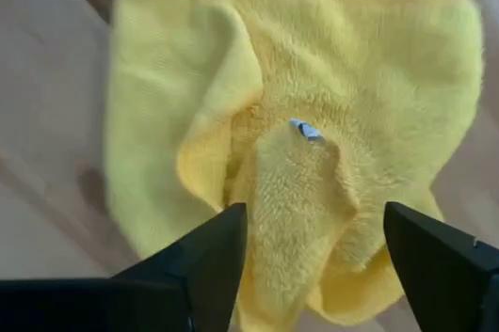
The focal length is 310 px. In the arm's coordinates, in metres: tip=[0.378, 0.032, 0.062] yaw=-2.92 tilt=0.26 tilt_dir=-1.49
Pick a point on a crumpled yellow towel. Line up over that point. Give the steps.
Crumpled yellow towel: pixel (295, 181)
Where the gripper would land: (311, 196)
Offset right in the image ≈ -0.008 m
Offset up in the image ≈ 0.006 m
Image right, in the arm's axes = (cos(yaw), sin(yaw)) = (cos(-2.92), sin(-2.92)) = (-0.976, -0.220)
Image up, in the arm's axes = (-sin(yaw), cos(yaw)) = (0.220, -0.976)
Move = offset right × image right + offset up × image up = -0.008 × (-0.976, -0.220) + 0.006 × (0.220, -0.976) = (0.009, -0.004) m
Goal = tip + move = (0.378, 0.032) + (0.009, -0.004) = (0.387, 0.028) m
Distance to move = √(0.009² + (-0.004)²) = 0.010 m
Lined up before moving (within 0.02 m)? 0.010 < 0.02, so yes
